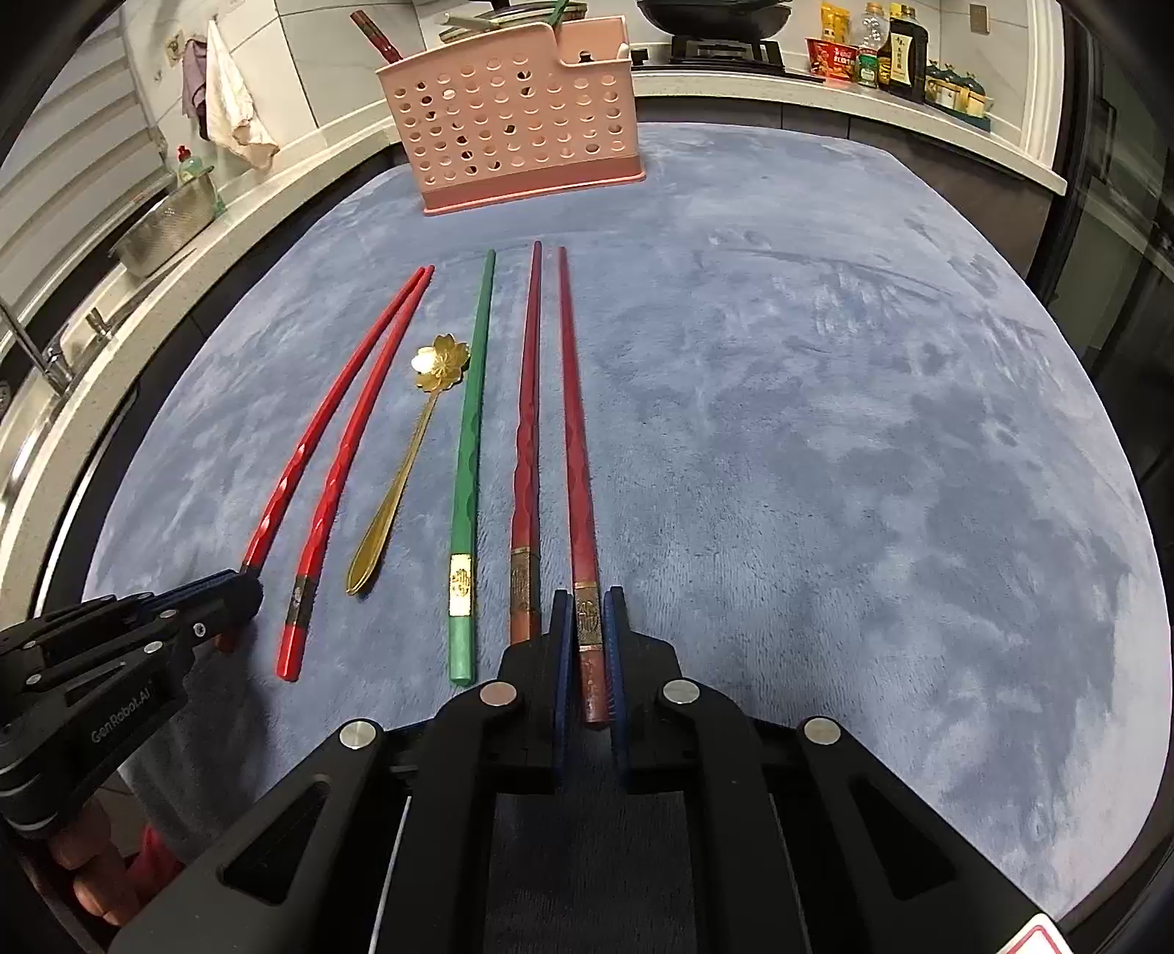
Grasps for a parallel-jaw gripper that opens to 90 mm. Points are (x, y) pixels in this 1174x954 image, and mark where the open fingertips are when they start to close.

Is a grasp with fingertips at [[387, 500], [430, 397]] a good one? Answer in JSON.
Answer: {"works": false, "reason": "misses"}

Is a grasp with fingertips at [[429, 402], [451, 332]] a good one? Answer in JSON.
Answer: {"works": true}

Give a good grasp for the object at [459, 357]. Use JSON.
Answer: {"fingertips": [[418, 343], [472, 393]]}

